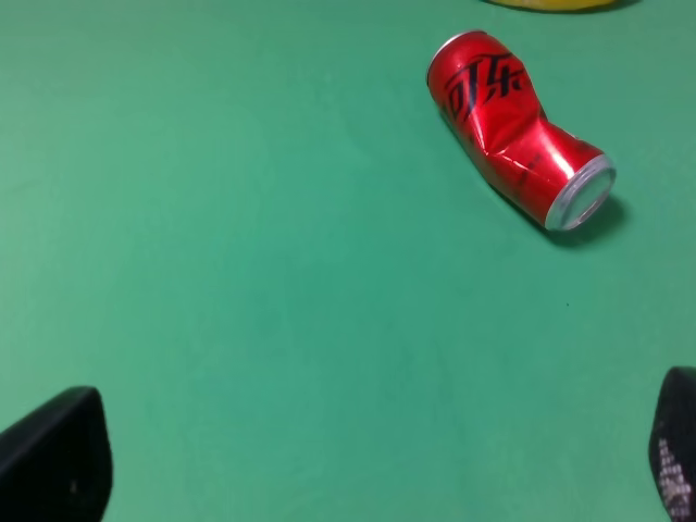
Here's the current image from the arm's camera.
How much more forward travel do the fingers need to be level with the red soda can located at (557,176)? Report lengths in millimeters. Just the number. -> 260
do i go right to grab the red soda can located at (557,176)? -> yes
